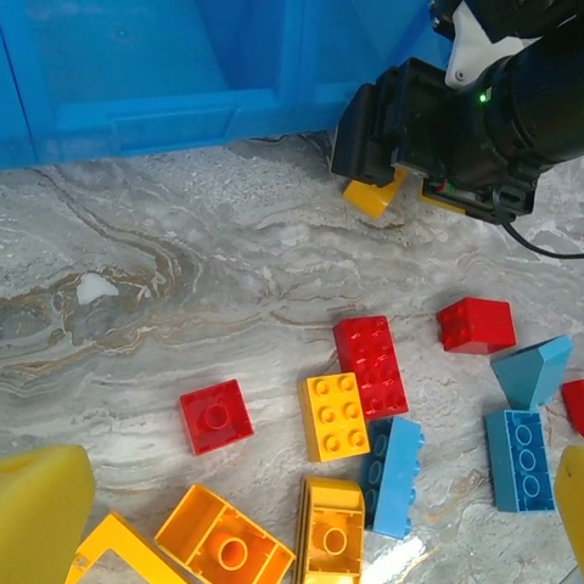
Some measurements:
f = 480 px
Q1. my fingertips and the blue brick at [514, 432], less than 52cm apart?
A1. Yes.

